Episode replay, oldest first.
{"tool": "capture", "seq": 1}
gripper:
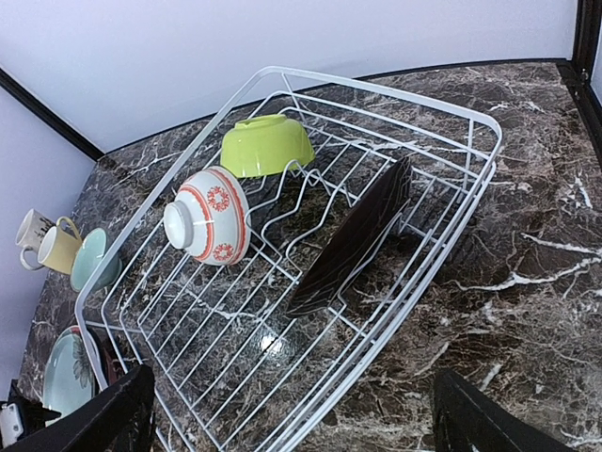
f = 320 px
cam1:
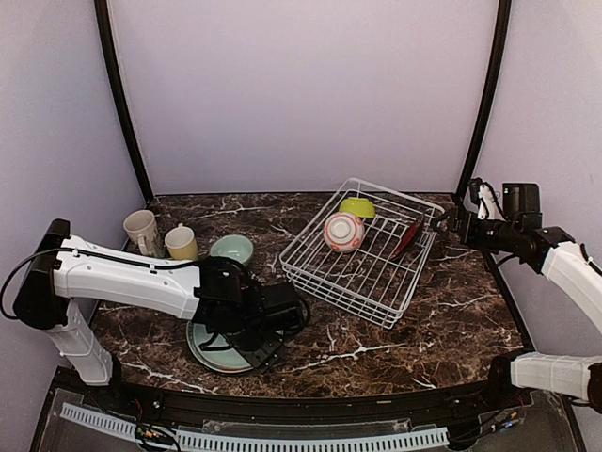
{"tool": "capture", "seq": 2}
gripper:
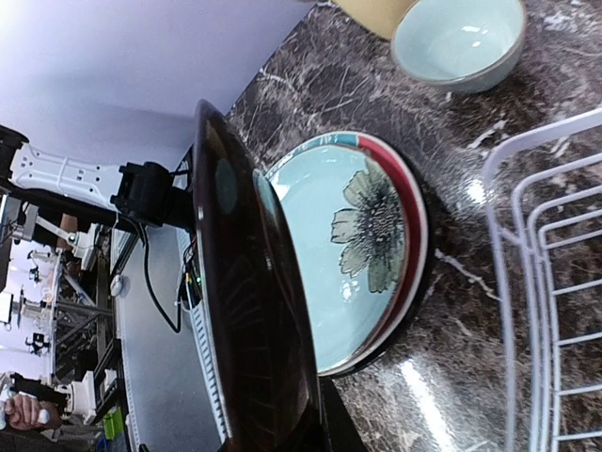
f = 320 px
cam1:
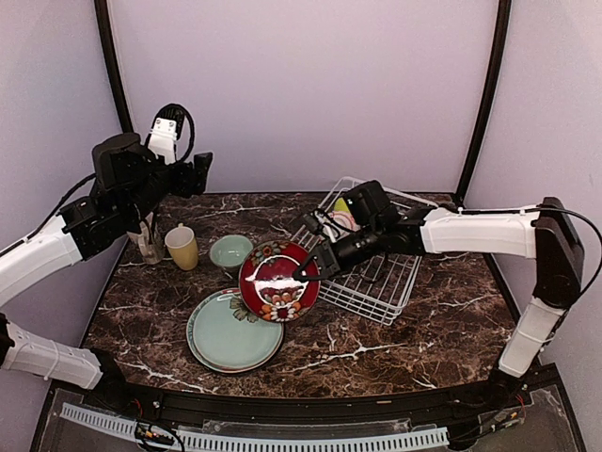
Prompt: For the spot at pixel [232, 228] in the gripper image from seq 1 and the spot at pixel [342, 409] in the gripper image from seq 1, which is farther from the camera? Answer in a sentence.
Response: That's the spot at pixel [232, 228] in the gripper image from seq 1.

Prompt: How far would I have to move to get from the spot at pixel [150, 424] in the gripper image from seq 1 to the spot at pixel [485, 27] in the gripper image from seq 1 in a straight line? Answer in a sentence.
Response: I get 55 centimeters.

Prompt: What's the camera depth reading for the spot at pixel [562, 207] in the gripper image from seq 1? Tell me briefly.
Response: 25 centimeters, roughly.

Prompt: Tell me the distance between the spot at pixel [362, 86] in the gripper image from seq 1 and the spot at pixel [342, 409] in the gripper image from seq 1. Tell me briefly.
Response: Just about 31 centimeters.

